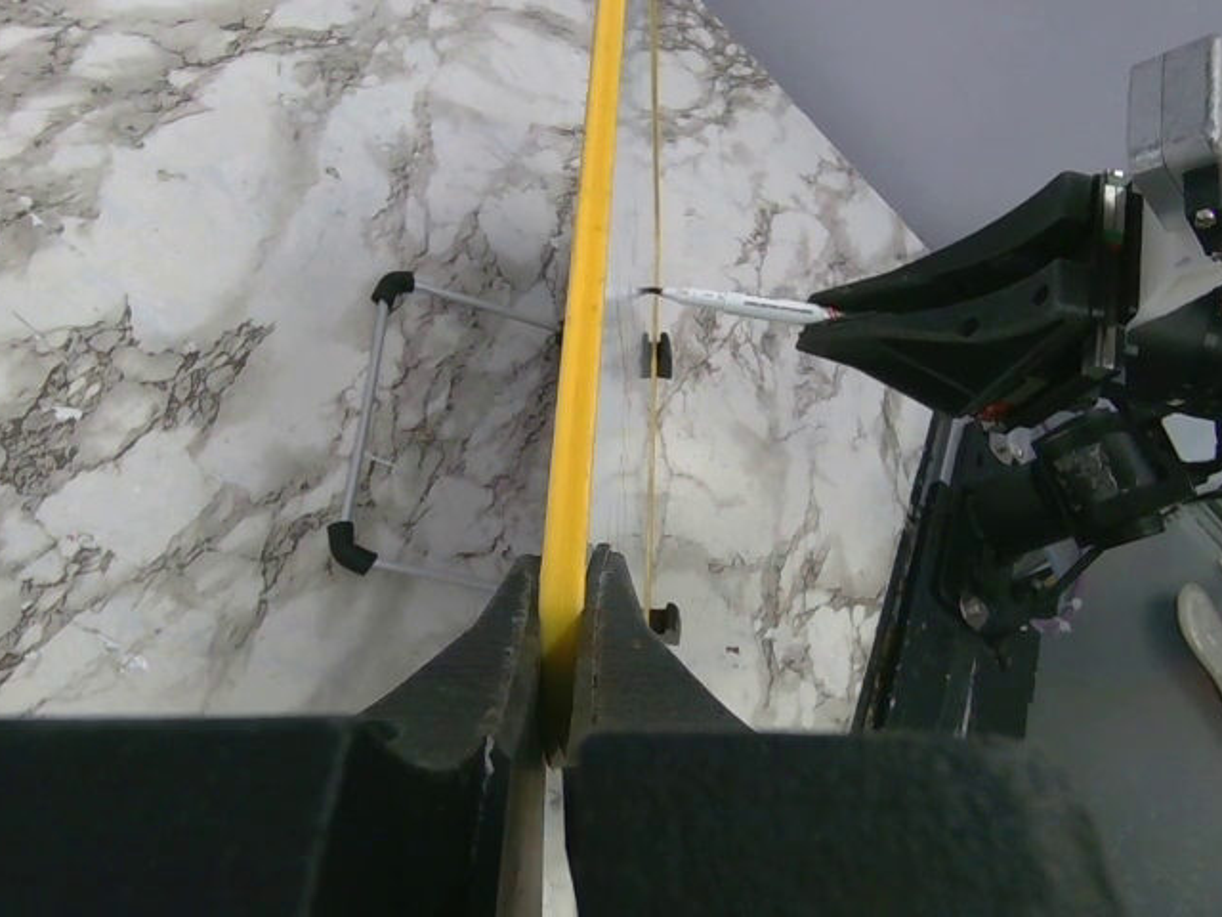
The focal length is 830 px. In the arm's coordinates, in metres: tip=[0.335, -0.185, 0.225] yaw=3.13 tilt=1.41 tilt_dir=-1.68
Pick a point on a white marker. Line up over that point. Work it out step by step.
White marker: pixel (778, 310)
Spot straight below the gripper: (290, 759)
Gap right in the image ≈ 0.150 m
Gap up in the image ≈ 0.187 m
Image right, in the arm's axes = (cos(yaw), sin(yaw)) = (cos(3.13), sin(3.13)) = (-1.000, 0.012)
Image up, in the arm's axes = (-sin(yaw), cos(yaw)) = (-0.012, -1.000)
Move = gap right × image right + gap up × image up = 0.150 × (-1.000, 0.012) + 0.187 × (-0.012, -1.000) = (-0.152, -0.185) m
Target = tip + move = (0.335, -0.185) + (-0.152, -0.185) = (0.183, -0.370) m
Length of the move = √((-0.152)² + (-0.185)²) = 0.239 m
Already lined up (within 0.02 m)? 0.239 ≥ 0.02, so no
